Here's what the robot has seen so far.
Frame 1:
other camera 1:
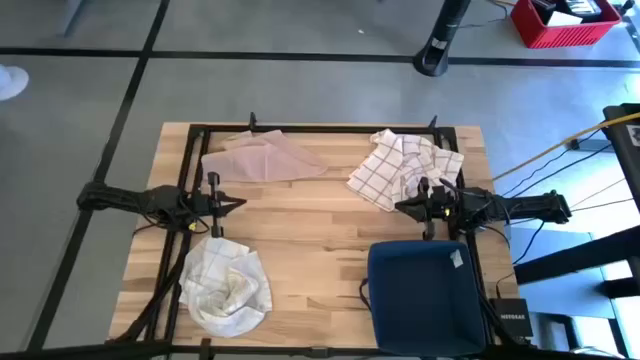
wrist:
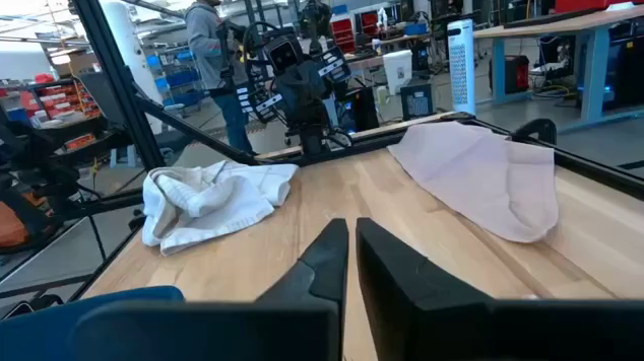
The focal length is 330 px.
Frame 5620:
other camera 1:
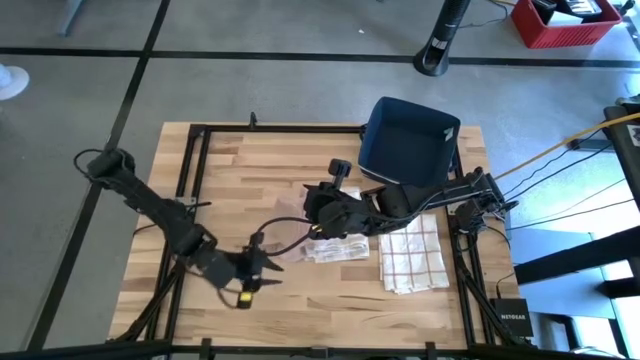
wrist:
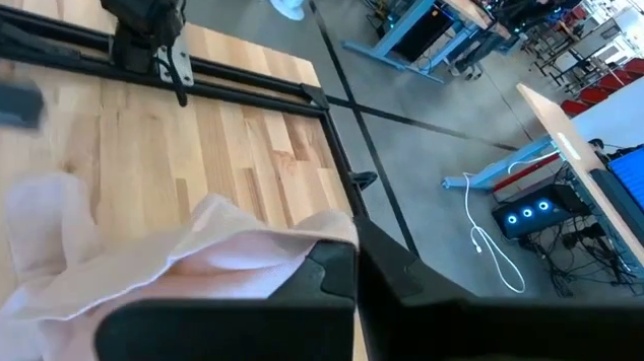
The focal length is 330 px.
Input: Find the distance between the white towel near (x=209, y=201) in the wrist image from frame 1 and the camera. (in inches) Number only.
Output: 22.3
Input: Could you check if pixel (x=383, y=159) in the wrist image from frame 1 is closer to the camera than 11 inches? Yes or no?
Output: No
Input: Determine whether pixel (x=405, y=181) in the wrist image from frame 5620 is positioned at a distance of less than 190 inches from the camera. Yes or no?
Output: Yes
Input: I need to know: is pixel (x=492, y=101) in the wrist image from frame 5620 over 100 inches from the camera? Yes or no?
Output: Yes
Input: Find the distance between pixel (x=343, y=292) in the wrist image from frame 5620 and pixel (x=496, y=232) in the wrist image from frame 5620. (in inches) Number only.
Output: 107.4
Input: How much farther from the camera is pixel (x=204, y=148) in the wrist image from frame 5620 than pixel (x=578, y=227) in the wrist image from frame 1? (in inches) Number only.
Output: 5.7
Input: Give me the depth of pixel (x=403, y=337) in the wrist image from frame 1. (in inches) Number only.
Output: 2.6
